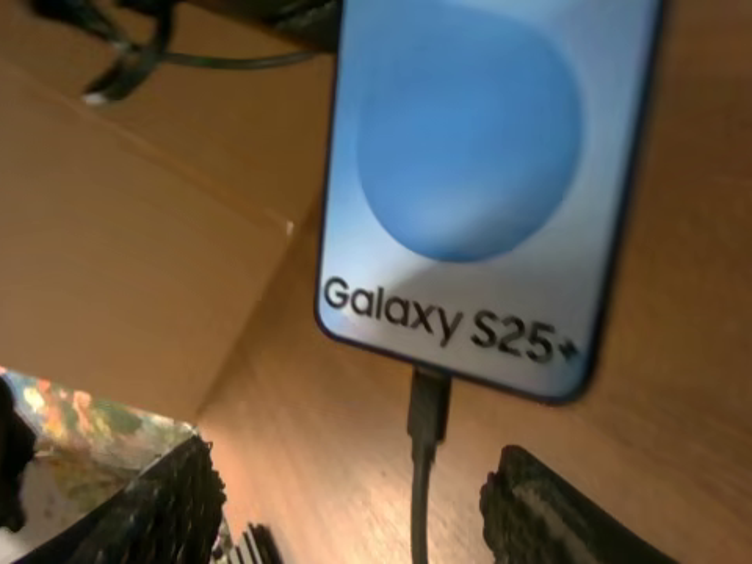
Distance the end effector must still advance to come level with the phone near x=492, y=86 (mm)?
50mm

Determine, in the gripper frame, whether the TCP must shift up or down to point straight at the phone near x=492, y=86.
up

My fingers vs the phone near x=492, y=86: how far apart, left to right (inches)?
1.2in right

